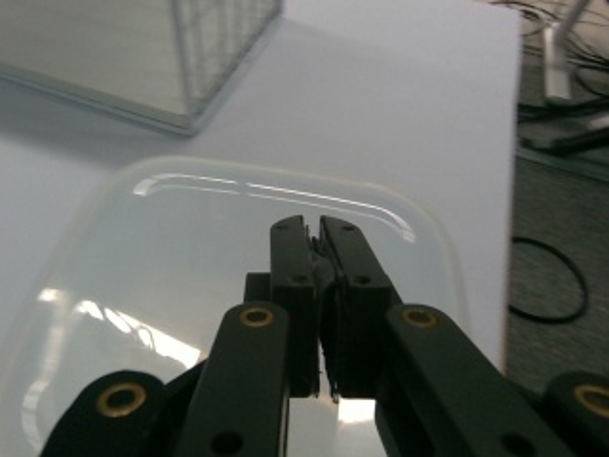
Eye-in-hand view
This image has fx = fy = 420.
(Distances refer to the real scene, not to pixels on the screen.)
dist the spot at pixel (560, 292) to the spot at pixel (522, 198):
30.0 cm
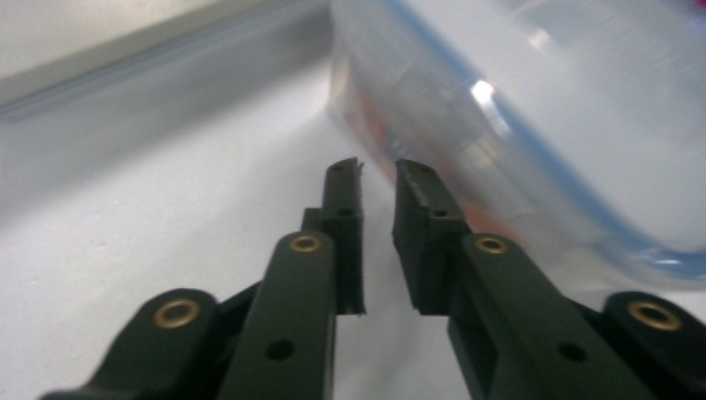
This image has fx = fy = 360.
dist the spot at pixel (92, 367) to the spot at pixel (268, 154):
8.8 cm
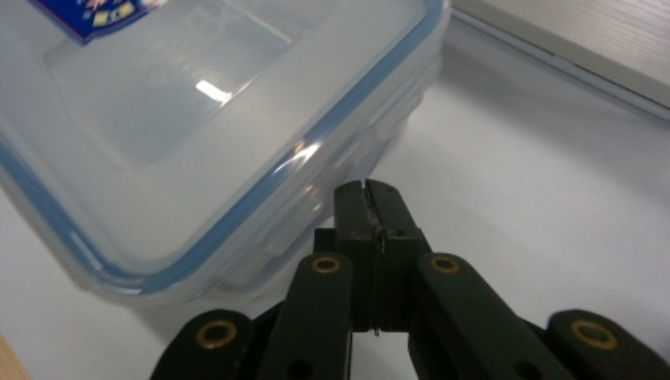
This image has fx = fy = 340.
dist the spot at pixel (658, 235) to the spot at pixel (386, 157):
11.2 cm
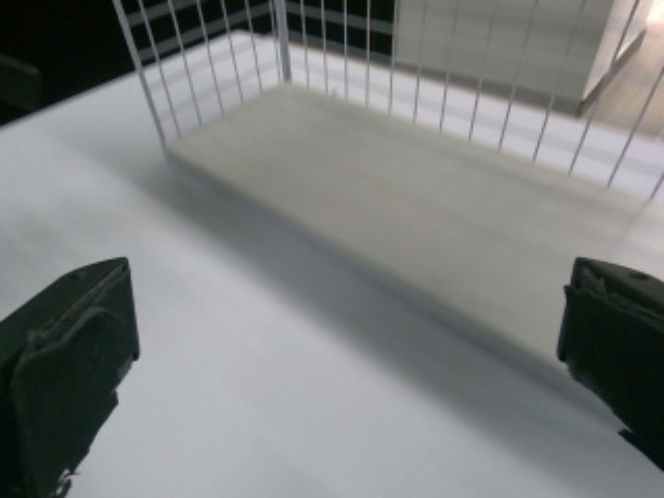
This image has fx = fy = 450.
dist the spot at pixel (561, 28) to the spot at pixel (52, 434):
175.7 cm
